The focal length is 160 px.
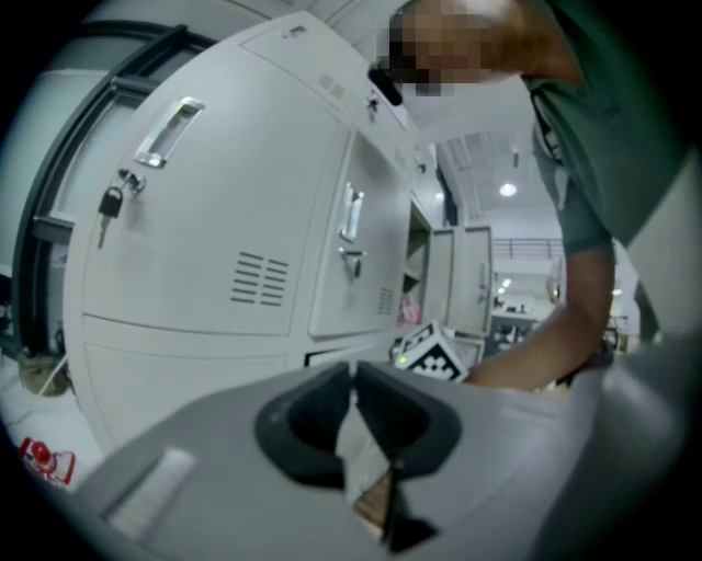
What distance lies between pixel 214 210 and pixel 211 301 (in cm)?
10.2

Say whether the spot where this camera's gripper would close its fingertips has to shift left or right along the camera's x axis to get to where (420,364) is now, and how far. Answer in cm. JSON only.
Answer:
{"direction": "right", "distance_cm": 6.9}

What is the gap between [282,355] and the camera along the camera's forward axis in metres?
0.214

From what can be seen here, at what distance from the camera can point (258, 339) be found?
0.620ft

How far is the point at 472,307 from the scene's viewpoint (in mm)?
532

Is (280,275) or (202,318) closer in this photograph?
(202,318)

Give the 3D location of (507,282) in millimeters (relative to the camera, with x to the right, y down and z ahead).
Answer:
(5267, 49, 4484)

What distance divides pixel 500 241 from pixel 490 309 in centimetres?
651.6

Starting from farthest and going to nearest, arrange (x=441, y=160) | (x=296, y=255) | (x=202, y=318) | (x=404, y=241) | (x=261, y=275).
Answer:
(x=441, y=160) → (x=404, y=241) → (x=296, y=255) → (x=261, y=275) → (x=202, y=318)

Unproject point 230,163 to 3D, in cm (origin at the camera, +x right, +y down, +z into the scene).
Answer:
(-14.9, -14.2, 14.8)

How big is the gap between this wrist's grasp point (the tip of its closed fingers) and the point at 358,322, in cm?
21.2

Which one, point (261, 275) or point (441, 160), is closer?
point (261, 275)

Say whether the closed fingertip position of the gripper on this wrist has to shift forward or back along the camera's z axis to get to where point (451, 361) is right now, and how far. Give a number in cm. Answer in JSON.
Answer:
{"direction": "forward", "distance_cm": 5.6}

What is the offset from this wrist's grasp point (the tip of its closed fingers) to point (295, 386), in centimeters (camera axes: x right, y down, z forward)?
(-3.5, -0.5, -4.4)

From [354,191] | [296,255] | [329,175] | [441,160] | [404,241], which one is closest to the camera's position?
[296,255]

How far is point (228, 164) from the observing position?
0.146 m

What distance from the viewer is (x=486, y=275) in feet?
1.676

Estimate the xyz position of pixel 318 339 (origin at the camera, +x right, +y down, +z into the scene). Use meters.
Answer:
(-0.057, 0.095, 0.258)

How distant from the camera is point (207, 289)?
14.6 centimetres

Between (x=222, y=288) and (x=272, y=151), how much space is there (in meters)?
0.194

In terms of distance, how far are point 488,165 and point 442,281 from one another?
17.871ft

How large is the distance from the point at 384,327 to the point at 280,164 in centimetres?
39.0

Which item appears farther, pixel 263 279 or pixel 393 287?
pixel 393 287

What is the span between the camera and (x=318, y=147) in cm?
23.4

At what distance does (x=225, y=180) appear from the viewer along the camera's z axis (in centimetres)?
14.7

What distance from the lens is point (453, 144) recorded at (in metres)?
3.023

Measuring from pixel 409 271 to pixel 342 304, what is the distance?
40.9cm
